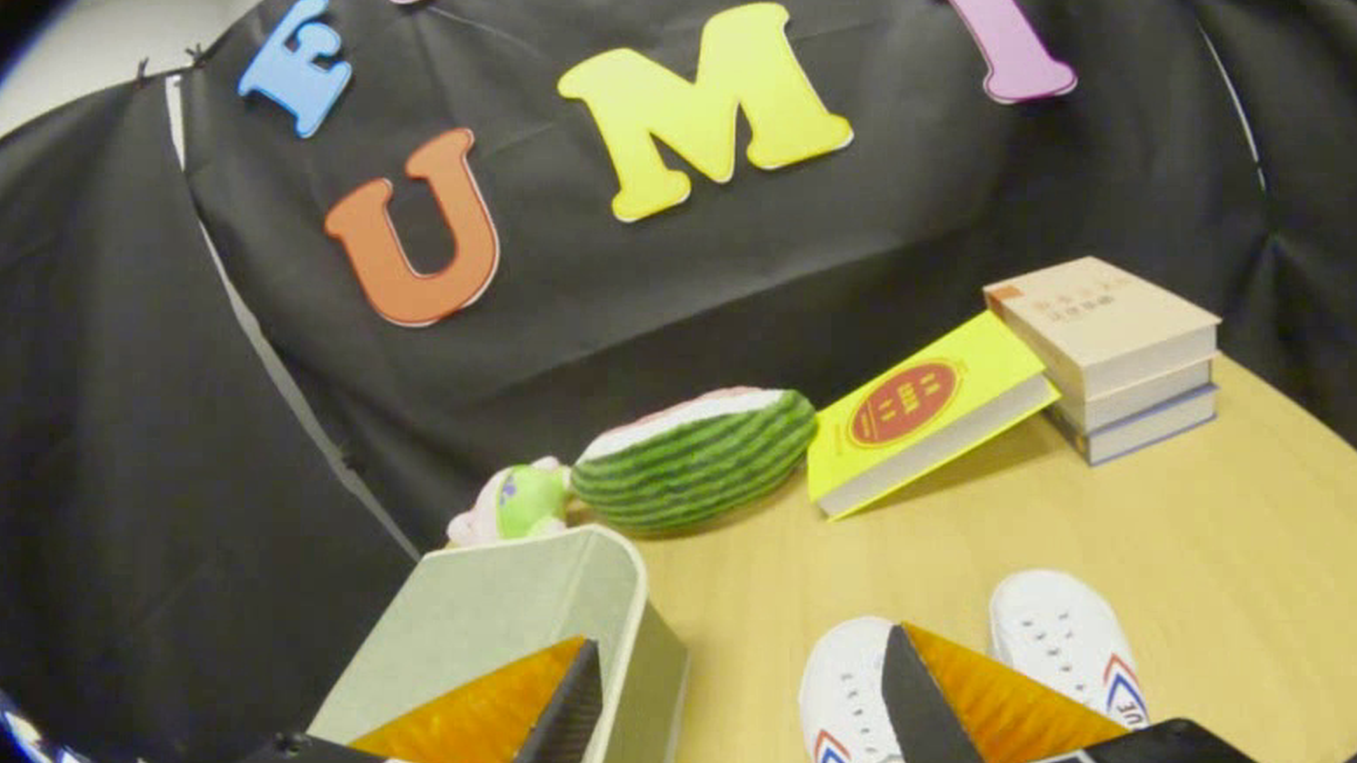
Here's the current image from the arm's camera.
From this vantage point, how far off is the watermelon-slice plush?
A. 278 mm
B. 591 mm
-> B
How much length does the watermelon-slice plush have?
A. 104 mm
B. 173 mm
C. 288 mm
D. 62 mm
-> C
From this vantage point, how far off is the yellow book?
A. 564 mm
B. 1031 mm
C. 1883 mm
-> A
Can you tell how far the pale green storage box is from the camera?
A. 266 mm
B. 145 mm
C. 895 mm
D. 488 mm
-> D
